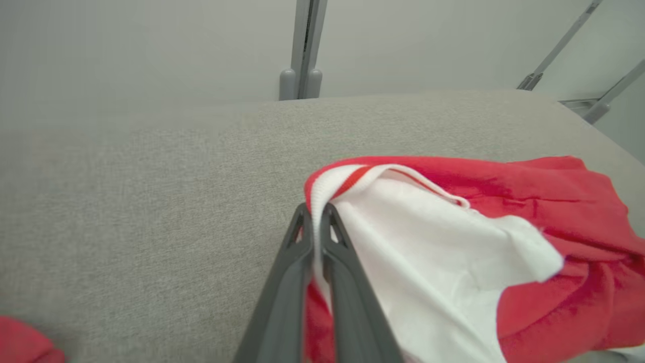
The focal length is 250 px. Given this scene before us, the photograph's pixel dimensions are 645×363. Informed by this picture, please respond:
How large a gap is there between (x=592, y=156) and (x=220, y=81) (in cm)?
73.0

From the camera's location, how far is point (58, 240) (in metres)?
0.160

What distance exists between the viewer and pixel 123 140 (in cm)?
22.9

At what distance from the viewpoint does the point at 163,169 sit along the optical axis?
0.213 meters

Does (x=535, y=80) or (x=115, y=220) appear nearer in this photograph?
(x=115, y=220)

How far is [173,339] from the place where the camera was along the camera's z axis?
0.453 feet

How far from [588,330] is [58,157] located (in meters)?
0.430

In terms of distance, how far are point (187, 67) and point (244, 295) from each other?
531mm

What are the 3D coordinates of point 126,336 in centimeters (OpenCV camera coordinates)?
(-11.2, 8.1, 13.5)

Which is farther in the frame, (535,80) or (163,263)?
(535,80)

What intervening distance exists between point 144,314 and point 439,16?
83.7 cm

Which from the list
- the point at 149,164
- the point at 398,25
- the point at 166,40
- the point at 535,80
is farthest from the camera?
the point at 535,80

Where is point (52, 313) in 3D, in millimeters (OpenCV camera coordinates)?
(-159, 70, 134)

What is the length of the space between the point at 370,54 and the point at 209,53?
396 millimetres

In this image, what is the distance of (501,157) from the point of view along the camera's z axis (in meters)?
0.324

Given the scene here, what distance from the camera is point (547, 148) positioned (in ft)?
1.233

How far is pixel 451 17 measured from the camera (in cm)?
64.8

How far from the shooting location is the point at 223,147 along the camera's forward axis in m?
0.241

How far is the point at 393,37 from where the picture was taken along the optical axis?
0.633m

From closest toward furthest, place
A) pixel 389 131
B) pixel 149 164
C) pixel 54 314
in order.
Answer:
pixel 54 314
pixel 149 164
pixel 389 131

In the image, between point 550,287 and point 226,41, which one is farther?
point 226,41

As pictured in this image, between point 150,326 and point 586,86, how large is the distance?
1.920 meters

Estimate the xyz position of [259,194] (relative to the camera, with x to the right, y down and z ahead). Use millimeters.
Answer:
(-54, 1, 209)
